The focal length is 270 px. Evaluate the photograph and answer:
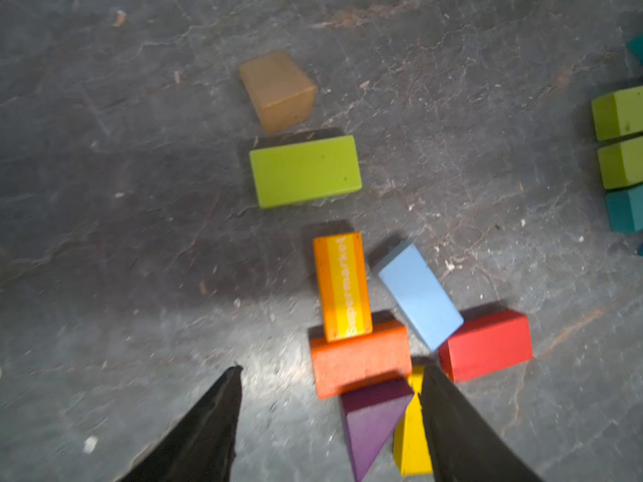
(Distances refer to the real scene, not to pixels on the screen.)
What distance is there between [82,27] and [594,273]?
0.369 metres

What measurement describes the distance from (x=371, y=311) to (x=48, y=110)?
21.2cm

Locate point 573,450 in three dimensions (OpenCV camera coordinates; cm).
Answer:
(19.6, 15.2, 20.6)

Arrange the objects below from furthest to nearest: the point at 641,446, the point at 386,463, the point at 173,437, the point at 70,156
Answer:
1. the point at 641,446
2. the point at 386,463
3. the point at 70,156
4. the point at 173,437

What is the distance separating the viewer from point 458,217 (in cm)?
18.3

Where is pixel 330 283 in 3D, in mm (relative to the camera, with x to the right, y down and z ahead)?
(6, 23, 157)

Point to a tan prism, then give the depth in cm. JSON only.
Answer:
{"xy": [277, 90], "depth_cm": 12.7}

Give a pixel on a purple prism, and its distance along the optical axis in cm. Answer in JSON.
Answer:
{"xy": [370, 421], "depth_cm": 15.2}

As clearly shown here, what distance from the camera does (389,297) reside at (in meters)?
0.179

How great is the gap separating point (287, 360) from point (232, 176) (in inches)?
4.37

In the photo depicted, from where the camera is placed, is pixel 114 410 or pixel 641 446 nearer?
pixel 114 410

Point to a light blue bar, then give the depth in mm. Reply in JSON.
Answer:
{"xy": [418, 293], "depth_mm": 166}

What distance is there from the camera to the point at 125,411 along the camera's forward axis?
0.160m

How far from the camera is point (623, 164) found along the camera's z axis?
0.602ft

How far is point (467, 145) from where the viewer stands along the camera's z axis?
18.1 centimetres

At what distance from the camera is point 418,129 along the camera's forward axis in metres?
0.175

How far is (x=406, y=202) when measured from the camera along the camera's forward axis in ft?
0.579

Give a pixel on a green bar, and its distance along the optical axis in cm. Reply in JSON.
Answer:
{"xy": [305, 170], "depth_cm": 15.2}

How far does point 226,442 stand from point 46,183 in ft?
0.521

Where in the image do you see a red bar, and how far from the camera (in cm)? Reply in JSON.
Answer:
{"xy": [487, 345], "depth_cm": 17.5}

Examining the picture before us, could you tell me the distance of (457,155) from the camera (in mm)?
180

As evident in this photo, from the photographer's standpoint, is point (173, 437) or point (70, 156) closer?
point (173, 437)

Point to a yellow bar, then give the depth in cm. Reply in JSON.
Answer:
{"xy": [410, 438], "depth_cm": 17.1}
